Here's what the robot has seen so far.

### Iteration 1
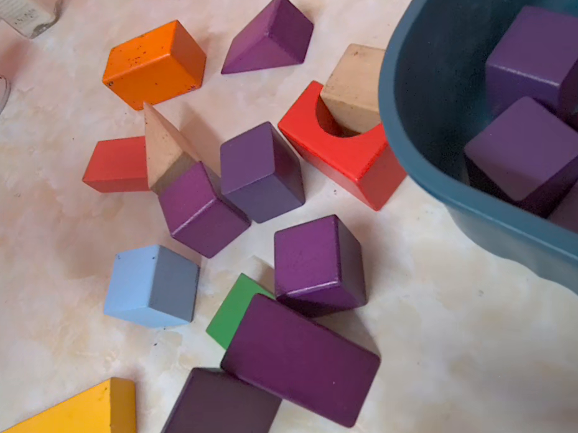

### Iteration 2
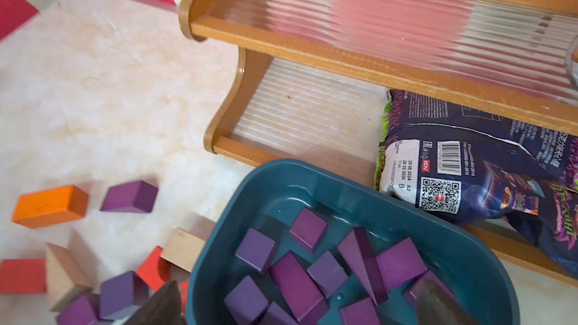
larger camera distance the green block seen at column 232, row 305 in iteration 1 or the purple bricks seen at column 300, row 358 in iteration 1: The green block.
